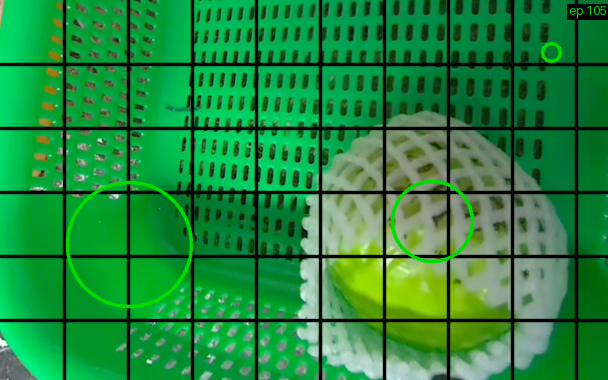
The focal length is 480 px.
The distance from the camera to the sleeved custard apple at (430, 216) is 15.7cm.
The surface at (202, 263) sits 25.7cm from the camera.
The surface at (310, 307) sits 16.7cm from the camera.
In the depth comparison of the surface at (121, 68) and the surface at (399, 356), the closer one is the surface at (399, 356).
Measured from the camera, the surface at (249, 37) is 25.8cm away.
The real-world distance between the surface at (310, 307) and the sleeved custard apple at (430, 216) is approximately 4.7cm.
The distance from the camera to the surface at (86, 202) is 21.8cm.
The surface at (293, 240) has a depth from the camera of 24.8cm.
